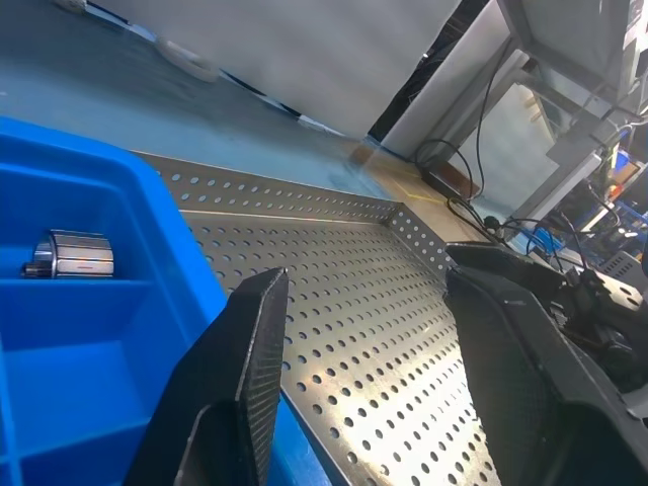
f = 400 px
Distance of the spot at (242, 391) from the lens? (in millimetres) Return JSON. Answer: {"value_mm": 63}
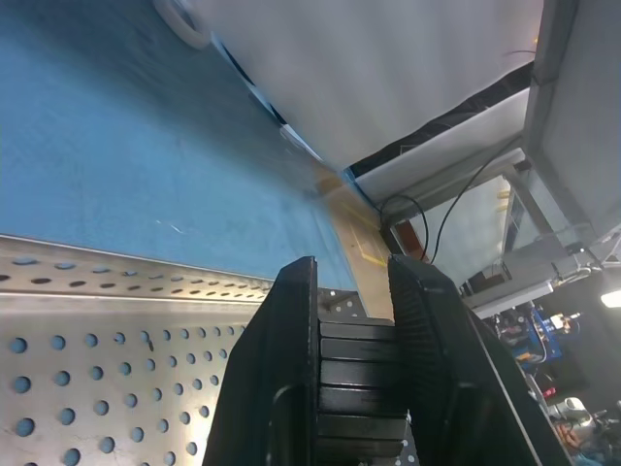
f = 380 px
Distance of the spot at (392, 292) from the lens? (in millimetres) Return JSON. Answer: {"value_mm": 97}
